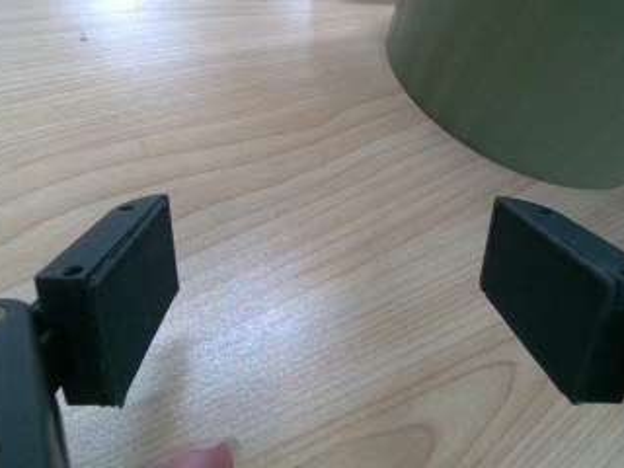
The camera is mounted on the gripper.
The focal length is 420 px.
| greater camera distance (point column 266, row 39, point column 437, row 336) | point column 266, row 39 |
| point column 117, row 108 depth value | 0.173 metres |
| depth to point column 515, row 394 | 0.139 metres |
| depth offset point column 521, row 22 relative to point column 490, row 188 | -0.038 metres |
